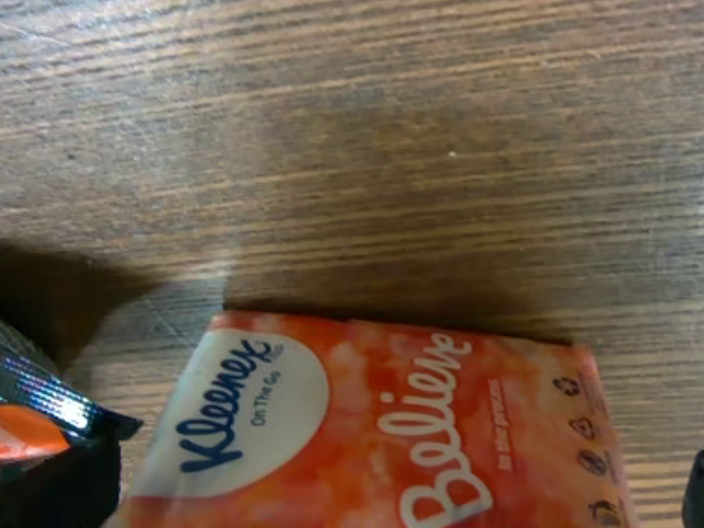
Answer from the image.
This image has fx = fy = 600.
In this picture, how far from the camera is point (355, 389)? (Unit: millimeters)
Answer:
96 mm
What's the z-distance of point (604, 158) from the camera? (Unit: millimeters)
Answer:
96 mm
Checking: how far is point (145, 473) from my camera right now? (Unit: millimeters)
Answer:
84 mm
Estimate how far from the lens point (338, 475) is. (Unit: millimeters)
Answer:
82 mm
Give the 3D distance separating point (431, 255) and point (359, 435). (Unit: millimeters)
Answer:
37 mm
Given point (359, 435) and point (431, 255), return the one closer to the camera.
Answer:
point (359, 435)
